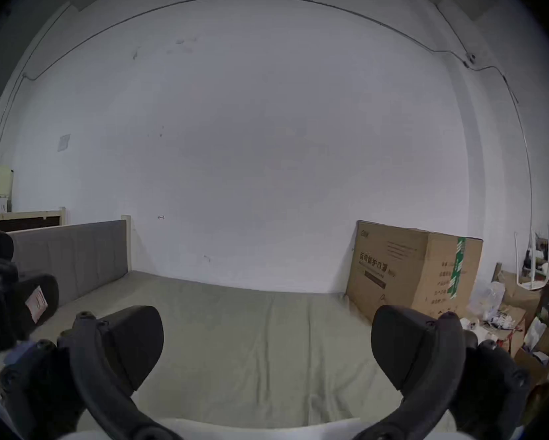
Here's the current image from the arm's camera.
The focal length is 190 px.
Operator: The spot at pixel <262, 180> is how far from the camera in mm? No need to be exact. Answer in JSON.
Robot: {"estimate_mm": 1089}
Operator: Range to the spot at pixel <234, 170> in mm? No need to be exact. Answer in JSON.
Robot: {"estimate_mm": 1074}
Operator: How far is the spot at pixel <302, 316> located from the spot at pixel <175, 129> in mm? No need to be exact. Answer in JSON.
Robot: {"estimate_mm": 1332}
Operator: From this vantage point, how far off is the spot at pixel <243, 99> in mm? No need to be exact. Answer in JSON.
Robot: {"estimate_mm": 1039}
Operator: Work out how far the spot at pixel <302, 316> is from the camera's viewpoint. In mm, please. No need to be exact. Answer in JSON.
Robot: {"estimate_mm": 838}
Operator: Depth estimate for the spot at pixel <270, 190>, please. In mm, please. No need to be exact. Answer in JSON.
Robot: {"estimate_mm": 1096}
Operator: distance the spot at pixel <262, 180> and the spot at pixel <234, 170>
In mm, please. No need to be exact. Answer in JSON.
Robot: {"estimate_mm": 178}
